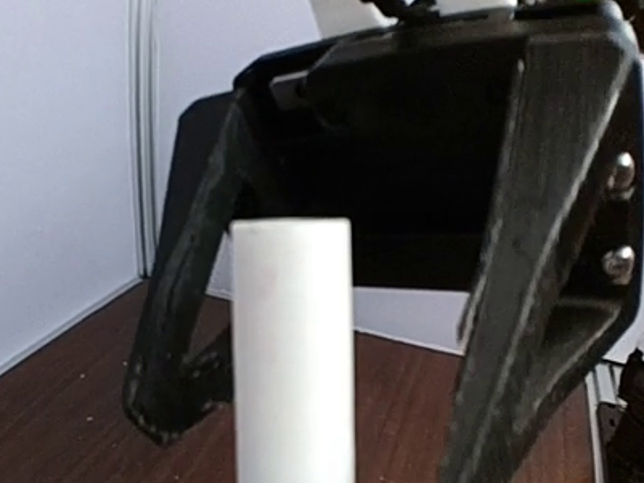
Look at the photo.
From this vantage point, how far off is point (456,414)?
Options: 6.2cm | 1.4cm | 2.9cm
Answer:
6.2cm
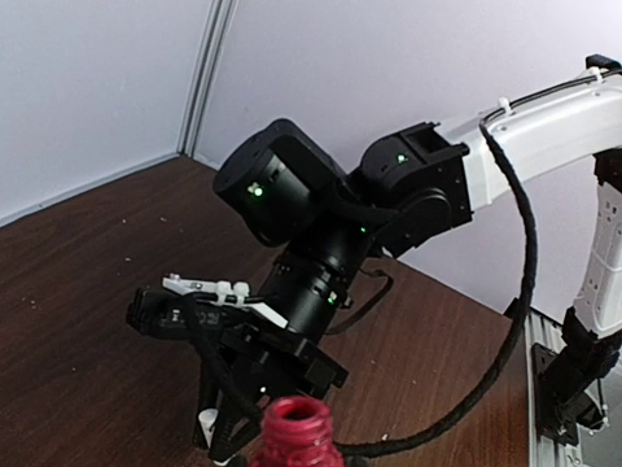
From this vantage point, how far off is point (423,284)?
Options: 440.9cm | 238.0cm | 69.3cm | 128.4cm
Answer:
69.3cm
